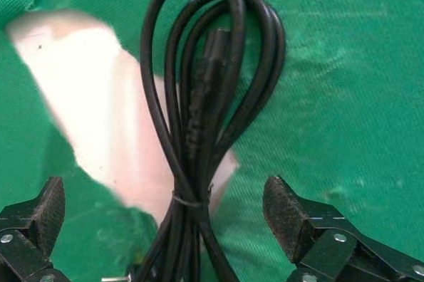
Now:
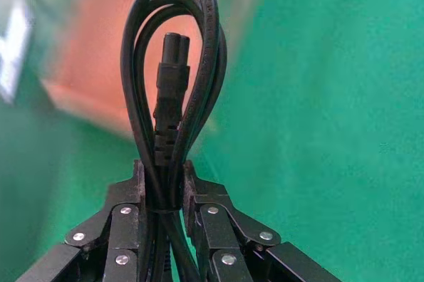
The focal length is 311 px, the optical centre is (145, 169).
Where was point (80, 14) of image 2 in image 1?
out of view
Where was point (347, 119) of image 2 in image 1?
out of view
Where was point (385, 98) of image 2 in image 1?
out of view
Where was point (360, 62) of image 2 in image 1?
out of view
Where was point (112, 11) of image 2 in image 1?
out of view
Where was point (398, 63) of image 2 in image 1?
out of view
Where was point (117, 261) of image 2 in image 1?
on the gripper
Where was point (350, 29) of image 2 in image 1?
out of view
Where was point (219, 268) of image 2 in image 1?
on the gripper
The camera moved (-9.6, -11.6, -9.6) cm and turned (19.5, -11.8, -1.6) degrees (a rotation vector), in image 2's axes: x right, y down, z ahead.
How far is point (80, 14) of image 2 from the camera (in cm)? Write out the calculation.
Match in image 1: out of view, so can't triangulate
Depth ≈ 37.2 cm
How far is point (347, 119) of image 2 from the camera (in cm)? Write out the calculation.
Match in image 1: out of view, so can't triangulate
Depth ≈ 26.6 cm
